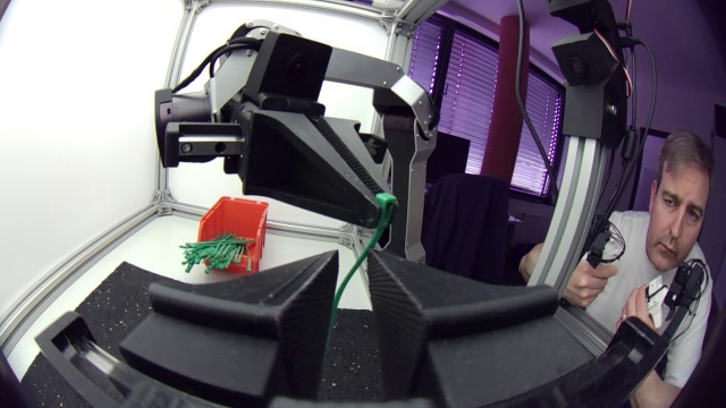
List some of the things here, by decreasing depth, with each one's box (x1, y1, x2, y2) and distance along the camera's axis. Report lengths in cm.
window blind: [408, 18, 563, 197], 257.7 cm
black monitor: [427, 131, 471, 182], 190.5 cm
black chair: [422, 175, 513, 284], 104.4 cm
red plastic bin: [197, 197, 269, 274], 67.8 cm

